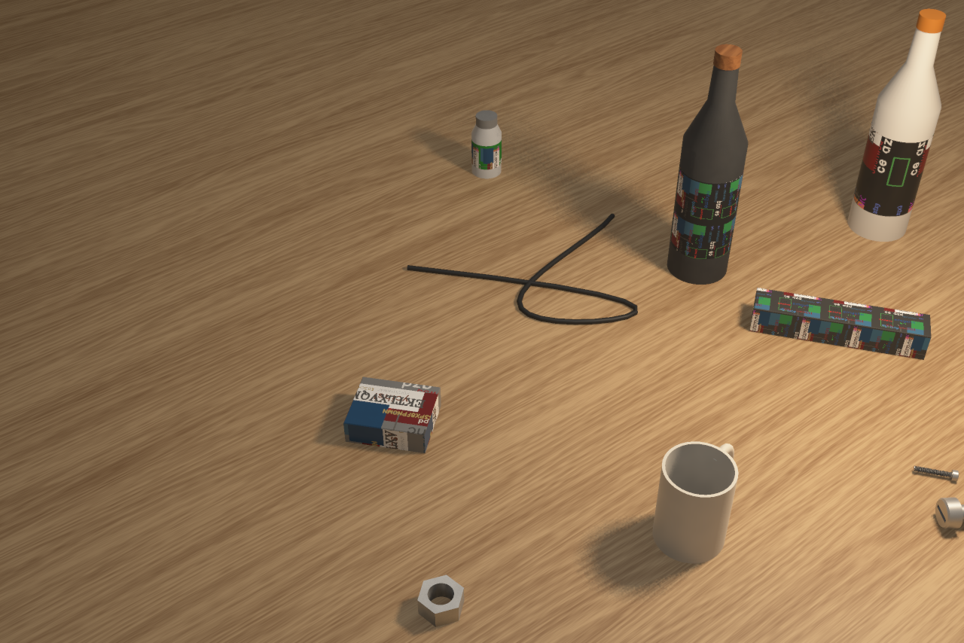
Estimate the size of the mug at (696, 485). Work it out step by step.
True span ≈ 11.6 cm
Edge pixels: (686, 562), (703, 442)
Span in pixels = √((703 - 686)² + (562 - 442)²) = 121 px
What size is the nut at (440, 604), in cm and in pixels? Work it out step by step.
True span ≈ 4.4 cm
Edge pixels: (440, 577), (440, 625)
Span in pixels = 625 - 577 = 48 px
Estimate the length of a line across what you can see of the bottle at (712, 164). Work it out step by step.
True span ≈ 7.4 cm
Edge pixels: (680, 159), (743, 169)
Span in pixels = √((743 - 680)² + (169 - 159)²) = 64 px
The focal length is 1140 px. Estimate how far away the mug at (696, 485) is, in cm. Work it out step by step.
Distance from the camera = focal length · true span / span in pixels = 1140 · 11.6 / 121 = 109.3 cm
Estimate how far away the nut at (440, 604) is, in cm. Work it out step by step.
Distance from the camera = focal length · true span / span in pixels = 1140 · 4.4 / 48 = 104.5 cm
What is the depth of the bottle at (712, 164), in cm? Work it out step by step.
Distance from the camera = focal length · true span / span in pixels = 1140 · 7.4 / 64 = 131.8 cm
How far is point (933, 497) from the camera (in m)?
1.16
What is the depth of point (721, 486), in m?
1.10
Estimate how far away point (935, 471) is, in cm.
117.8
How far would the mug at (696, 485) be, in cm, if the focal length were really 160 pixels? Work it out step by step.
Distance from the camera = focal length · true span / span in pixels = 160 · 11.6 / 121 = 15.3 cm
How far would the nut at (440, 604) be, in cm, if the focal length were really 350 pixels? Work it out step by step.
Distance from the camera = focal length · true span / span in pixels = 350 · 4.4 / 48 = 32.1 cm
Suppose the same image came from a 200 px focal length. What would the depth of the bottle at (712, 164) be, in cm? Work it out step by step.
Distance from the camera = focal length · true span / span in pixels = 200 · 7.4 / 64 = 23.1 cm
